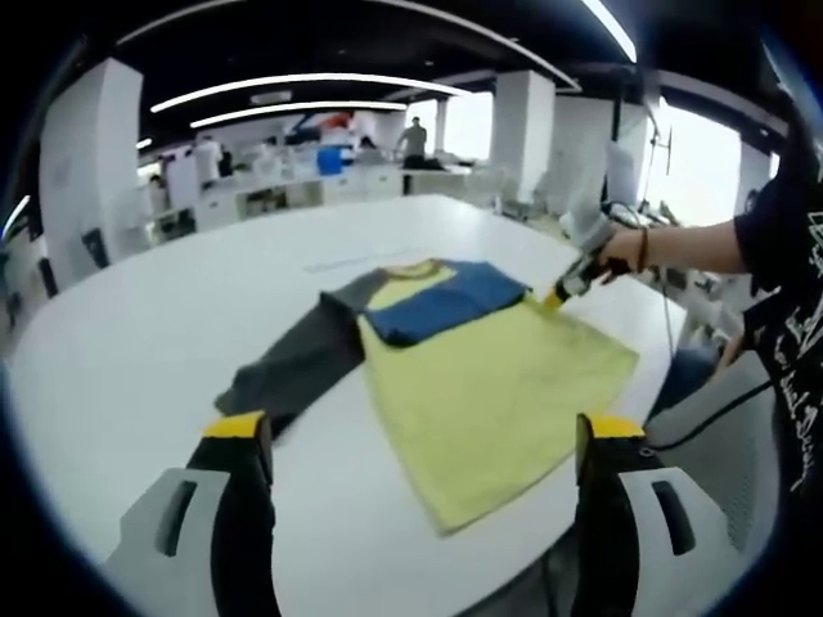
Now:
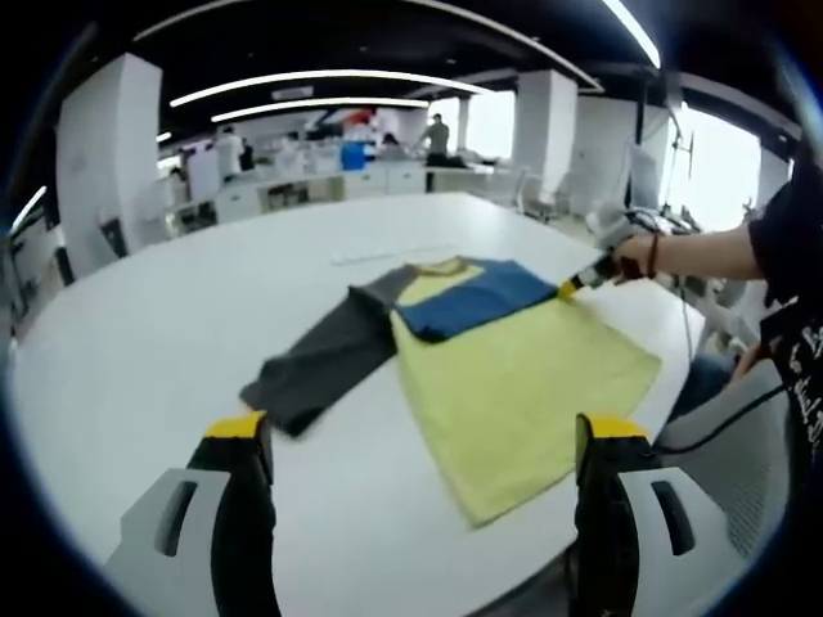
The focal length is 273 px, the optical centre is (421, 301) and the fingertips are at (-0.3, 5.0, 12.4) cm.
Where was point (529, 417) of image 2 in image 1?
[502, 419]
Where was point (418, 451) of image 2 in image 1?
[386, 457]
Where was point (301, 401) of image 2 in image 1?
[274, 408]
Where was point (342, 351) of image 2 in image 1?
[313, 357]
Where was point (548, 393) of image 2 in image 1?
[522, 395]
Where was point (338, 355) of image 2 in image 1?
[309, 361]
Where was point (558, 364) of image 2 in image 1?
[532, 364]
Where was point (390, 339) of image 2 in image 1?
[358, 345]
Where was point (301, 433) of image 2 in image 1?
[275, 439]
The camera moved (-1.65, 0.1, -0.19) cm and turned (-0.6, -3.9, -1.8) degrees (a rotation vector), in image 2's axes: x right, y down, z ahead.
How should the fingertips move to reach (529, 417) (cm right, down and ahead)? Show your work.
In image 1: (502, 419)
Lens distortion: too large to triangulate
Depth by eye ≈ 25.0 cm
Right of the camera ≈ 11.2 cm
Down from the camera ≈ 12.0 cm
Offset = (right, down, depth) - fingertips = (11.2, 12.0, 25.0) - (-0.3, 5.0, 12.4) = (11.5, 7.0, 12.6) cm
Is that point where the fingertips would close? no
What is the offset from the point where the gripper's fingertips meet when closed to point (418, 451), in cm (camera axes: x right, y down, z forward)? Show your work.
In image 1: (386, 457)
Lens distortion: too large to triangulate
Depth by eye ≈ 21.9 cm
Right of the camera ≈ -0.3 cm
Down from the camera ≈ 13.5 cm
Offset = (right, down, depth) - fingertips = (-0.3, 13.5, 21.9) - (-0.3, 5.0, 12.4) = (0.0, 8.5, 9.5) cm
Is that point where the fingertips would close? no
